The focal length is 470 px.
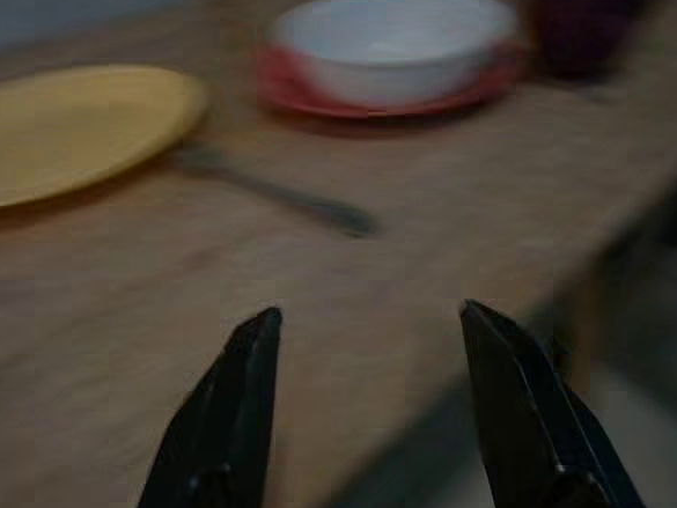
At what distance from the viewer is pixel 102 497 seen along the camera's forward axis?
0.143 m

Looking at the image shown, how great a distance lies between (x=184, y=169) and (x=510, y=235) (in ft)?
0.675

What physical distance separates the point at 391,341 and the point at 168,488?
13.2 cm

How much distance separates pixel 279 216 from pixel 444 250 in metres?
0.092

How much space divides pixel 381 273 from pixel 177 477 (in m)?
0.162

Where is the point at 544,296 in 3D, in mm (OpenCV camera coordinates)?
(88, 18, 201)

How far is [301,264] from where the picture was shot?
0.227 meters

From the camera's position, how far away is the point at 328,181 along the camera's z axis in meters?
0.284

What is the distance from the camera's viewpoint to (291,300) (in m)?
0.209

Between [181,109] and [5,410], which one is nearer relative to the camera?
[5,410]

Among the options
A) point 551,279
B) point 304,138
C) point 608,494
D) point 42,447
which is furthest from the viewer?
point 304,138

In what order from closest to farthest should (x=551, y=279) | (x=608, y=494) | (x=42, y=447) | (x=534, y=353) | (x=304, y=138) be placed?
(x=608, y=494) → (x=534, y=353) → (x=42, y=447) → (x=551, y=279) → (x=304, y=138)

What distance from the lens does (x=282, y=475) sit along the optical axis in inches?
5.79

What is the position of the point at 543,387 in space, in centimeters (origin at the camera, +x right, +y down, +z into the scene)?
(3.3, 2.1, 7.5)

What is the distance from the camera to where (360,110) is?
0.300m

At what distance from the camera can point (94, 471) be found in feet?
0.493

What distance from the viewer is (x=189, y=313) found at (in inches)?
8.15

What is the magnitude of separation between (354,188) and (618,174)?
0.152 metres

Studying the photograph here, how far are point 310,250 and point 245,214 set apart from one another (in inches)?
2.04

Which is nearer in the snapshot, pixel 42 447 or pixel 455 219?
pixel 42 447

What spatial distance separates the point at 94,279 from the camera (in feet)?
0.755

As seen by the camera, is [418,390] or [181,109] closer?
[418,390]

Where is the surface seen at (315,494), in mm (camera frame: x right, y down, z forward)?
(-7, 73, 142)
